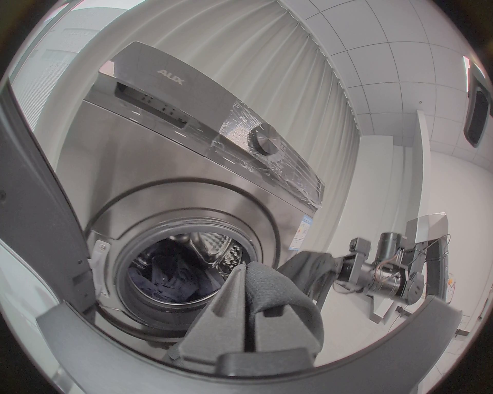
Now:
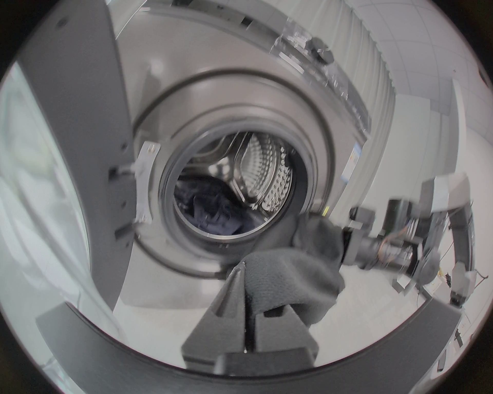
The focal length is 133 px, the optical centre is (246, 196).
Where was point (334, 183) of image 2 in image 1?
[281, 257]
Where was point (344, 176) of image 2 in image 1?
[292, 247]
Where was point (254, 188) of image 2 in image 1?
[213, 248]
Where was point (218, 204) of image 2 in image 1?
[175, 267]
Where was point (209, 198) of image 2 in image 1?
[167, 259]
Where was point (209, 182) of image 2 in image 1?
[168, 245]
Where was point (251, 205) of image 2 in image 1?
[211, 263]
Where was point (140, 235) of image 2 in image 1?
[101, 303]
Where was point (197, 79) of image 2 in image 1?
[135, 191]
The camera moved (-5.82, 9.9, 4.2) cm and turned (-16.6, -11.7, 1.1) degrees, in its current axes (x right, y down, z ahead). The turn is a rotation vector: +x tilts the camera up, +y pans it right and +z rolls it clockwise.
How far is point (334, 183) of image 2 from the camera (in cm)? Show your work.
Match in image 1: (281, 257)
Lens distortion: too large to triangulate
Depth by eye ≈ 31.8 cm
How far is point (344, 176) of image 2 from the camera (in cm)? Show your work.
Match in image 1: (292, 247)
Lens distortion: too large to triangulate
Depth by eye ≈ 32.1 cm
